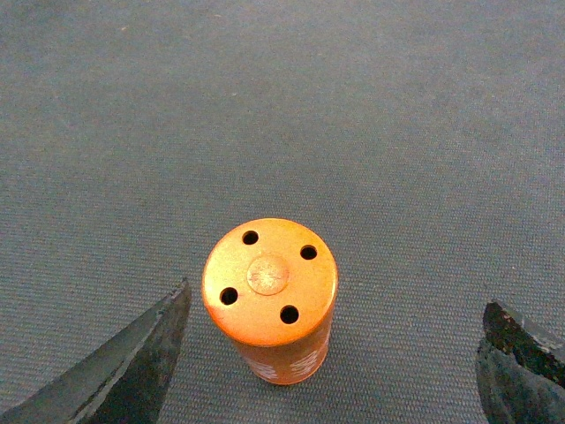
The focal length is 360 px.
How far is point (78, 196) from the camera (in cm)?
24.5
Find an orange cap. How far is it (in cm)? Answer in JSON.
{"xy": [269, 283], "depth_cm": 11.4}
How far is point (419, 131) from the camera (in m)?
0.271
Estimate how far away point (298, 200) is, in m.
0.235
